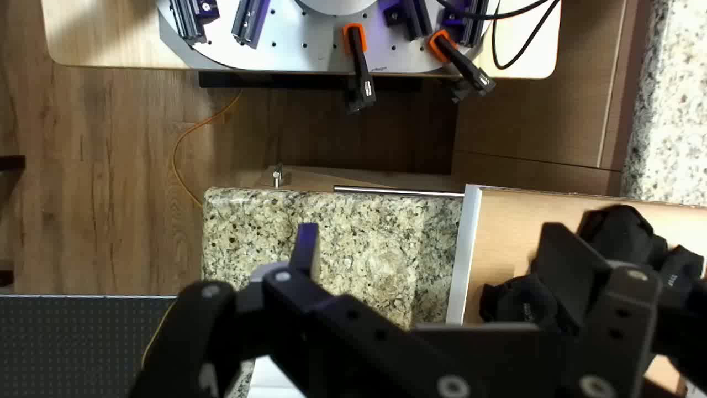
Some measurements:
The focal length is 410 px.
Question: I need to know if the bag at (271, 378) is closer than 30 cm to the camera. True or false?
Answer: False.

Question: how much further back is the spot at pixel (69, 90) compared to the spot at pixel (513, 315)
Report lengths in centimeters.
Answer: Roughly 73.3 cm farther from the camera.

Question: Nearer to camera: the spot at pixel (218, 215), or the spot at pixel (128, 170)?
Answer: I'd say the spot at pixel (218, 215).

Question: Do you think the spot at pixel (416, 376) or the spot at pixel (454, 41) is closer to the camera?
Answer: The spot at pixel (416, 376), I think.

Question: How far does the spot at pixel (644, 251) lie from the point of view of this shot? Report lengths in centimeters.
Answer: It's 55.0 cm away.

